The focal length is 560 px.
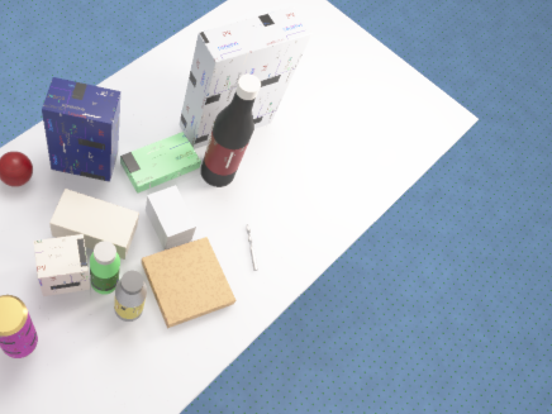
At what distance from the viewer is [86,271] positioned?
0.738m

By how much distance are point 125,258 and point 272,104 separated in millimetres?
365

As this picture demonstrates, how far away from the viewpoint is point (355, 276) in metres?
1.876

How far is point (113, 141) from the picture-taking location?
82.0 centimetres

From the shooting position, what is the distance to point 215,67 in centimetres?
79.5

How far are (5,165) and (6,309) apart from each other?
271 mm

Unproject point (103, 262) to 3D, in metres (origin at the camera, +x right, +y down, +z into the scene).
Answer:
(-0.229, 0.074, 0.715)

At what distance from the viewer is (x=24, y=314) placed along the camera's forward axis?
63.5cm

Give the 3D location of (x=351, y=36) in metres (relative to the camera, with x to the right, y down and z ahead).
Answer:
(0.142, -0.342, 1.197)

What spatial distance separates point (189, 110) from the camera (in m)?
0.925

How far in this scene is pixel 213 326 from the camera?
835 millimetres

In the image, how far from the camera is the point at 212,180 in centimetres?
93.4

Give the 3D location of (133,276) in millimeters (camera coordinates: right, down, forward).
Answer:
(-187, 92, 713)

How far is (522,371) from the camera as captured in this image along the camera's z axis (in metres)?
1.882
